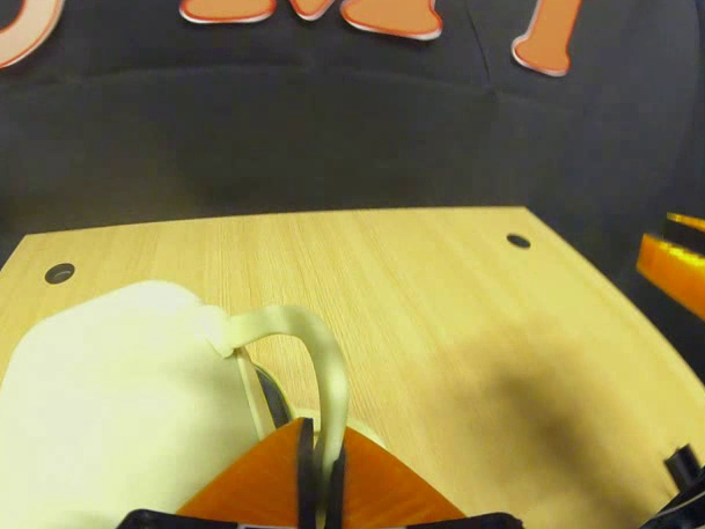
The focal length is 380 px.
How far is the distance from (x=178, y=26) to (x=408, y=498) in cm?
57.6

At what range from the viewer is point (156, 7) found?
0.326m

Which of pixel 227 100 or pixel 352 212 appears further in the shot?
pixel 352 212

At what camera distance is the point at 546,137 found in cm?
63.4

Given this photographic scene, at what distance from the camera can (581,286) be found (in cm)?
59.2

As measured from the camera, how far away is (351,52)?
457 mm

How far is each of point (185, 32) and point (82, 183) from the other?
1.149 feet

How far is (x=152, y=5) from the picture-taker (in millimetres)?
322

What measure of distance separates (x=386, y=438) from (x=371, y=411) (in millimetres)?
39

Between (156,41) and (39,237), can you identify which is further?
(39,237)

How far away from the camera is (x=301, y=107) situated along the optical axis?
51.2 centimetres

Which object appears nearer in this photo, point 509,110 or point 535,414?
point 535,414

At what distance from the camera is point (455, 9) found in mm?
418

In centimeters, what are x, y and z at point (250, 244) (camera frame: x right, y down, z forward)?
(-16.7, -3.7, 59.0)

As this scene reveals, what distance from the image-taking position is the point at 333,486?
0.094 metres

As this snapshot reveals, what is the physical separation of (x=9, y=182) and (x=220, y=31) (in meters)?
0.495

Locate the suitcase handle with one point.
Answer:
[324,370]

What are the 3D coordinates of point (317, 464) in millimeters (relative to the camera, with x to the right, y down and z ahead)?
(-11, 79, 111)
